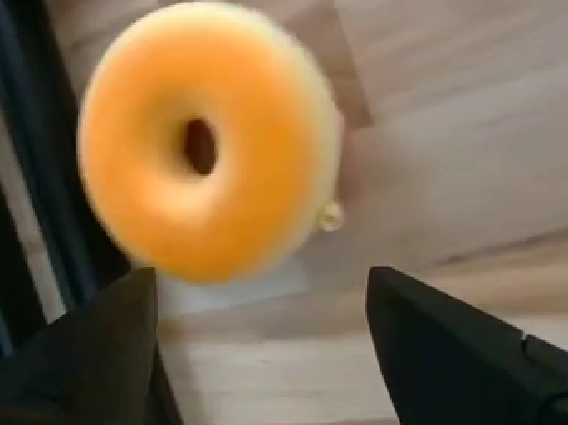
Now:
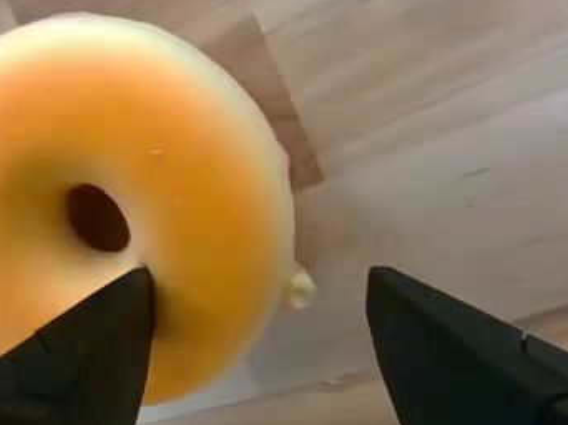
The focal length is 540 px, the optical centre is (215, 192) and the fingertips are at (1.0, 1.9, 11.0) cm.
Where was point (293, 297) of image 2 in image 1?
[325, 223]
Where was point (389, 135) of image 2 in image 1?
[427, 91]
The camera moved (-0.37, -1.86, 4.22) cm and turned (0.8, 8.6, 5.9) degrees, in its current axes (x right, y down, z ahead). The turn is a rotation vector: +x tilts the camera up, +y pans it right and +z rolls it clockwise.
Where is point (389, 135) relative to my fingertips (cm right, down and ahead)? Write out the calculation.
Match in image 1: (427, 91)
Lens distortion: small
Corrected for the turn = (427, 91) rotated by (-0.8, -8.6, -5.9) degrees = (327, 87)
Disparity in x = 327 - 389 = -62 px
Pixels from centre = 327 - 215 = 112 px
Depth = (focal length · move right - pixels from centre · move ahead) / disparity = (540 · (-0.37) - 112 · 4.22) / (-62) = (-199.8 - 472.64) / (-62) = -672.44 / (-62) = 10.8 cm
Right of the camera = (x - centre x) · depth / focal length = (389 - 215) · 10.8 / 540 = 3.5 cm
Down from the camera = (y - centre y) · depth / focal length = (135 - 192) · 10.8 / 540 = -1.1 cm
From the fingertips = (right, down, depth) - fingertips = (3.5, -1.1, 10.8) - (1.0, 1.9, 11.0) = (2.5, -3.0, -0.2) cm
Between the fingers? no
